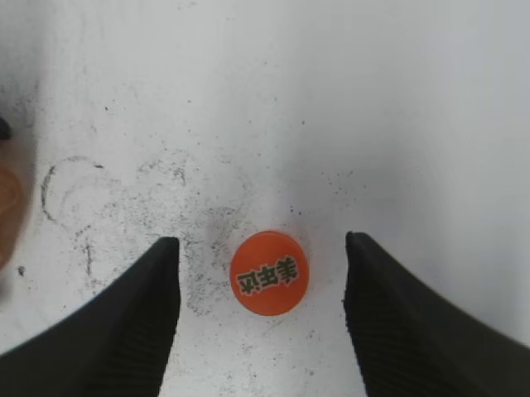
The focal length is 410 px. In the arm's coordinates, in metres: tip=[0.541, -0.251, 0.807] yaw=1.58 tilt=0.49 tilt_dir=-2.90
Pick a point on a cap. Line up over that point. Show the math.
Cap: pixel (270, 273)
Spot straight below the gripper: (269, 258)
Gap right in the picture ≈ 0.000 m
Gap up in the picture ≈ -0.006 m
Picture right, in the arm's axes = (cos(yaw), sin(yaw)) = (cos(1.58), sin(1.58)) = (-0.009, 1.000)
Picture up, in the arm's axes = (-sin(yaw), cos(yaw)) = (-1.000, -0.009)
Move = gap right × picture right + gap up × picture up = 0.000 × (-0.009, 1.000) + (-0.006) × (-1.000, -0.009) = (0.006, 0.000) m
Goal = tip + move = (0.541, -0.251) + (0.006, 0.000) = (0.547, -0.251) m
Length of the move = √(0.006² + 0.000²) = 0.006 m
Lined up already (within 0.02 m)? 0.006 < 0.02, so yes
